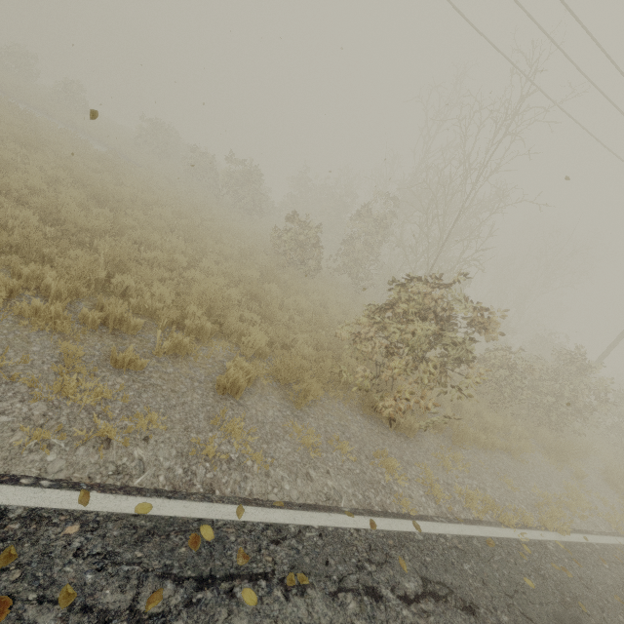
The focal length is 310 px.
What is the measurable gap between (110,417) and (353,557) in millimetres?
3101

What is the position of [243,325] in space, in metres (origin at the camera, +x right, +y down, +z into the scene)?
(-1.52, 0.29, 6.92)

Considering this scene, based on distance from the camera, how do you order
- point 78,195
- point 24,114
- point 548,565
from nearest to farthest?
1. point 548,565
2. point 78,195
3. point 24,114

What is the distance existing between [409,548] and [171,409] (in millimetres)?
3480

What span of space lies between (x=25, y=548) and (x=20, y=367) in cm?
218

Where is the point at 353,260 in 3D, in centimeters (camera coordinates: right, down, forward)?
(214, -264, 1608)

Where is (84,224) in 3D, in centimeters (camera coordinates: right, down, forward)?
(-515, -197, 706)

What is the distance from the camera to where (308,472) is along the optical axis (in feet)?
14.2

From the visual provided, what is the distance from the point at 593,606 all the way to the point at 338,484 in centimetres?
409

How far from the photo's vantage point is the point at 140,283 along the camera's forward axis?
618cm

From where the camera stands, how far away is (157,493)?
9.82ft

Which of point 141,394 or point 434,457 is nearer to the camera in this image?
point 141,394

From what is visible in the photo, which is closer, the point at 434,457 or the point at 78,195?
the point at 434,457

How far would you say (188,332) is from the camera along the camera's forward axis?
5.82 m

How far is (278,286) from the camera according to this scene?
35.5 ft

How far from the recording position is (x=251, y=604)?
8.21 feet

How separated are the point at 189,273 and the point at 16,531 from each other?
6.06 m

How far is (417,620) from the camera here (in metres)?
3.07

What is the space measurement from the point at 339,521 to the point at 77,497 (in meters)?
2.70

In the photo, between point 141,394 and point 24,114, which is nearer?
point 141,394

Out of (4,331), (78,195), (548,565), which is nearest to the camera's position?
(4,331)

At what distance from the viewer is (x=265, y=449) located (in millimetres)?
4309

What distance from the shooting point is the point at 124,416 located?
3676 mm
